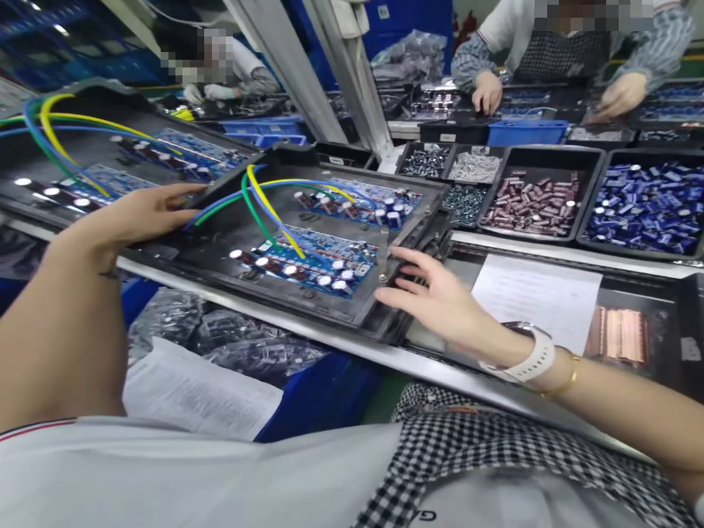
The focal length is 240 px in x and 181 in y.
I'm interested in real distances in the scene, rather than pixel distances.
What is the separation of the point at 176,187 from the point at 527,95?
3.476 ft

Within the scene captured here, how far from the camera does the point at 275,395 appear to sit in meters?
0.53

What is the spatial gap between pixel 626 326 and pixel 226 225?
719mm

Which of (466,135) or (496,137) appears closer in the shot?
(496,137)

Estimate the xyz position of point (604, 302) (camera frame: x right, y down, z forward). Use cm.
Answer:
(50.5, 10.4, 37.9)

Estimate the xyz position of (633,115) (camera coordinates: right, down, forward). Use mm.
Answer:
(757, -540, 505)

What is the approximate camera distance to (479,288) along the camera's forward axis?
44.1 centimetres

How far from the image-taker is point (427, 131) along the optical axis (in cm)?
61.0

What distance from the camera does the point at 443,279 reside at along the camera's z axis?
7.98 inches

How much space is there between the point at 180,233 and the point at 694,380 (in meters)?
0.72

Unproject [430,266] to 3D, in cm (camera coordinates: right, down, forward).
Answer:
(7.5, 0.3, 22.0)

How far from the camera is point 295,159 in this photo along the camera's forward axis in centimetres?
45.2

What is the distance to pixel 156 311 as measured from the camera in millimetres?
696

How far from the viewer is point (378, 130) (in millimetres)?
635

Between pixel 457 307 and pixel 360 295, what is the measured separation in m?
0.13

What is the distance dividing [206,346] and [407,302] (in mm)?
595

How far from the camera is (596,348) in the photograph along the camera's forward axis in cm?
32.3

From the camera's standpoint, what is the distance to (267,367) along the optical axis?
557 millimetres

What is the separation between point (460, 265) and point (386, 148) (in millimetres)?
475
